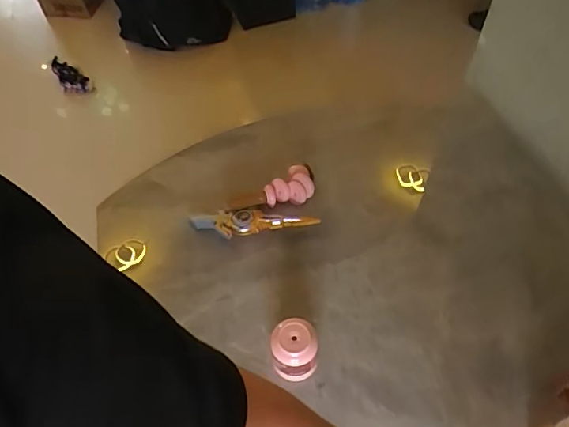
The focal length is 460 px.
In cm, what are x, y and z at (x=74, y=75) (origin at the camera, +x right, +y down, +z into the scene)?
(-96.4, -63.3, 210.3)

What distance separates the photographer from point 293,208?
2.992ft

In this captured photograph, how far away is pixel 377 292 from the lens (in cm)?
80.2

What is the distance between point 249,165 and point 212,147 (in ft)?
0.307

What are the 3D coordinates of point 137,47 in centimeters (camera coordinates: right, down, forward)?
(-76.9, -87.3, 240.3)

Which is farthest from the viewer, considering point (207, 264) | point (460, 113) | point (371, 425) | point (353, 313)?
point (460, 113)

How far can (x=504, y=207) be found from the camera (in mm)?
865

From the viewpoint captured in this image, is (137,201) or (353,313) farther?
(137,201)

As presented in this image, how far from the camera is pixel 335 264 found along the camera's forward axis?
83.0 cm

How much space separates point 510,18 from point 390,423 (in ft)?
2.935

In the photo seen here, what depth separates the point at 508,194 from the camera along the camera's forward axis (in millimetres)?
881

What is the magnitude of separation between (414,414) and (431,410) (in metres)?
0.026

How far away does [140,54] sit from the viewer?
242.9cm

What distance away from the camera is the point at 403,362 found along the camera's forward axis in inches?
29.35

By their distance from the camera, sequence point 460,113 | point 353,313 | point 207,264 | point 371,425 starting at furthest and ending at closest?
point 460,113 > point 207,264 > point 353,313 > point 371,425

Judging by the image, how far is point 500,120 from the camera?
3.221 feet

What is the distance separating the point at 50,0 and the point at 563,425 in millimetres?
2775

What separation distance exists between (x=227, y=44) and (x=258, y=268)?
1.584 m

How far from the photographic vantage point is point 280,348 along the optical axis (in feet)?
2.203

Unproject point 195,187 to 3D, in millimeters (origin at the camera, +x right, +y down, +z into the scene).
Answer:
(-206, -60, 1063)

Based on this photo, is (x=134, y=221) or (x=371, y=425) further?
(x=134, y=221)

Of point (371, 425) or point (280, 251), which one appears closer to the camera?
point (371, 425)

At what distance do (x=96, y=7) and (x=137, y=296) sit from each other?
240.0 cm
